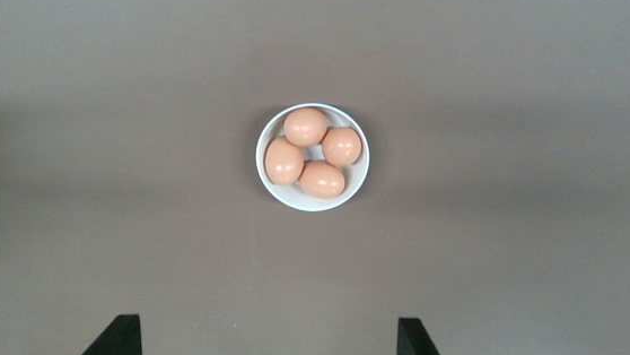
**Question:** Is the orange-brown egg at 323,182 too wide to fit in the gripper, which opens to 0.03 m? True or false?
**Answer:** True.

**Question:** Please state how far the white bowl at 290,195 has to travel left/right, up/down and forward/back, in directions relative to the camera, to get to the orange-brown egg at 323,182.
**Answer:** 0.035 m right, then 0.015 m up, then 0.028 m back.

